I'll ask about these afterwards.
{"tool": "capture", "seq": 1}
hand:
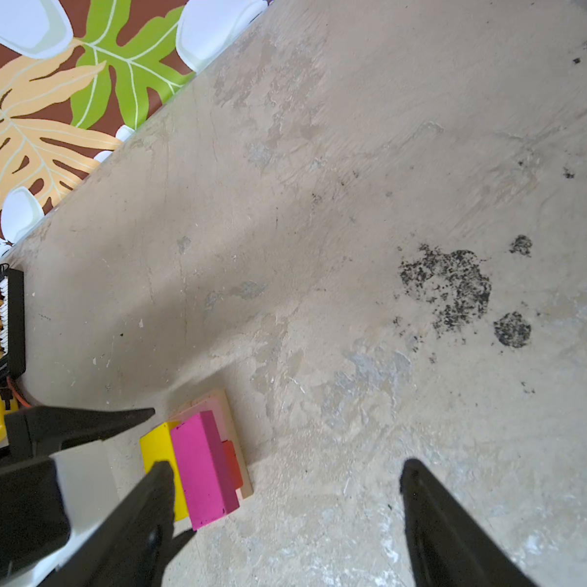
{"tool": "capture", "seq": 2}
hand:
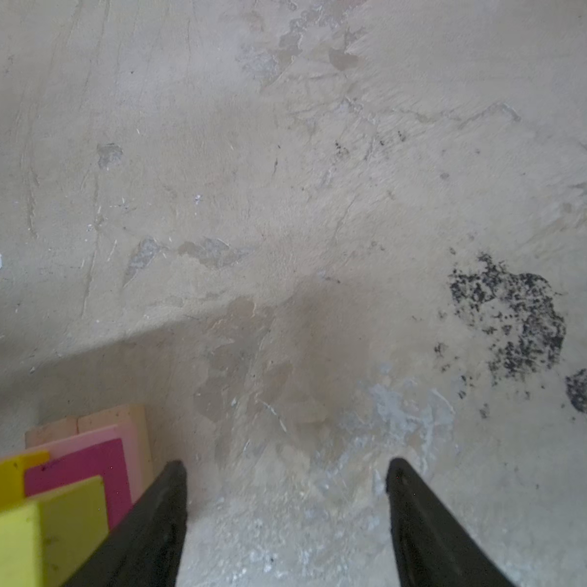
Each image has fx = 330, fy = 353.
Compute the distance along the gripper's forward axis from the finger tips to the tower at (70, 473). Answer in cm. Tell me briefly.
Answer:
Around 1.4 cm to go.
